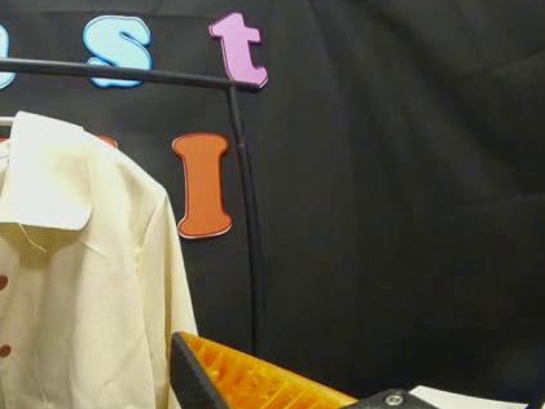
Prompt: Is the surface at (220, 254) less than 1 metre out from the lens? Answer yes or no.
Response: No.

Prompt: depth from camera for the surface at (313, 287)
Response: 1.46 metres, roughly.

Prompt: The surface at (282, 285): less than 0.9 metres from camera? Answer yes or no.
Response: No.

